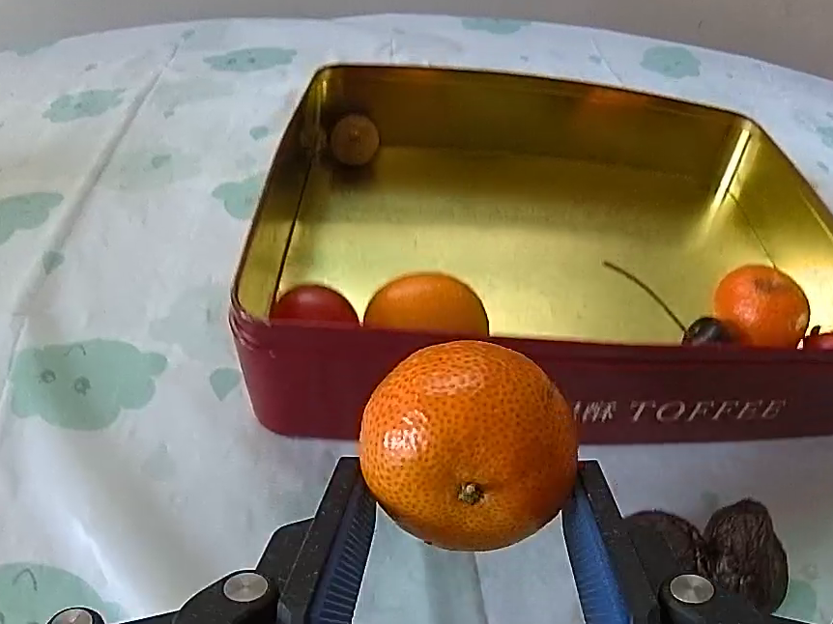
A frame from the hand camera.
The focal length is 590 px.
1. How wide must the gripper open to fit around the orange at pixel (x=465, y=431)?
1.5 inches
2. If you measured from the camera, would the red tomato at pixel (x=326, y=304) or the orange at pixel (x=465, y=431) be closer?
the orange
